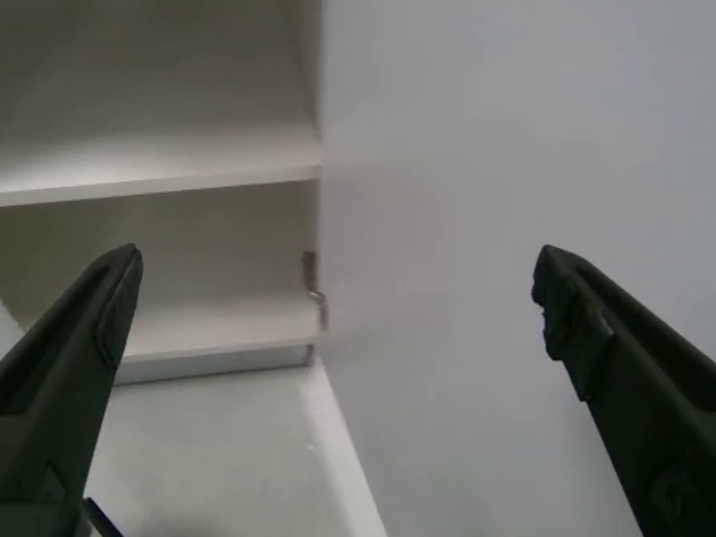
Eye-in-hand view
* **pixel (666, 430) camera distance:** 8 cm
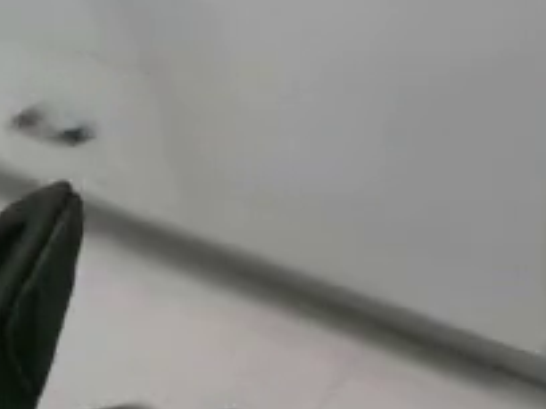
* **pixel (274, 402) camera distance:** 90 cm
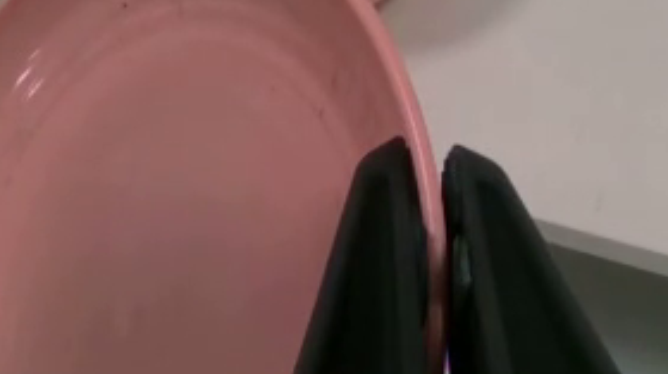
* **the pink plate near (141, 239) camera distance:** 18 cm
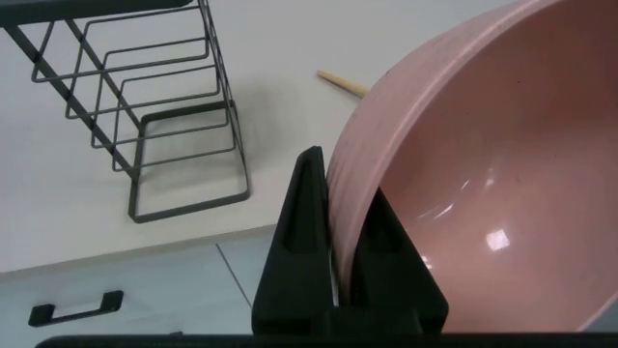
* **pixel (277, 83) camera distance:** 45 cm
